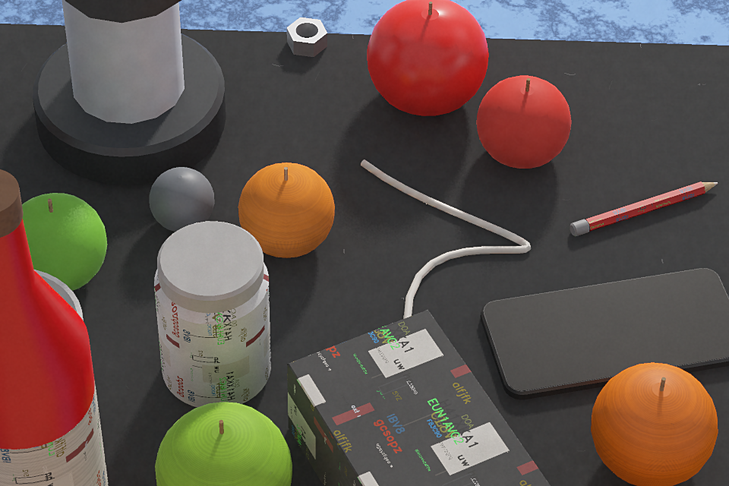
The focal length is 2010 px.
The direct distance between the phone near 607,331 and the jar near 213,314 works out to 26 centimetres.
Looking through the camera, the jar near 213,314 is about 117 centimetres away.
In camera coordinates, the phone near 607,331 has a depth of 127 centimetres.
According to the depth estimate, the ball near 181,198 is 130 centimetres from the camera.
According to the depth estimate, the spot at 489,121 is 134 centimetres from the camera.
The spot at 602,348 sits 126 centimetres from the camera.
